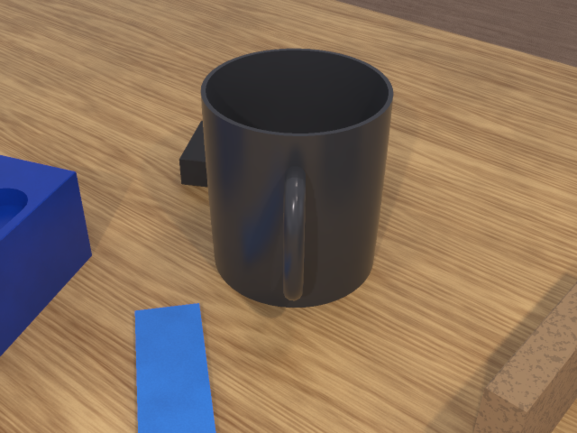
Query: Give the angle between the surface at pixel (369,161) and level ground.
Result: approx. 90°
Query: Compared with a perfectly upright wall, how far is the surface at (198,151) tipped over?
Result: approx. 90°
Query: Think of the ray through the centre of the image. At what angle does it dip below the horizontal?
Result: approx. 36°
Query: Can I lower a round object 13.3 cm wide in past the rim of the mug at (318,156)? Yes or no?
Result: no
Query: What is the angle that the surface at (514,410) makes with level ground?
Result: approx. 89°
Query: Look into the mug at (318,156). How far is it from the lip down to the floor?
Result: approx. 10.3 cm
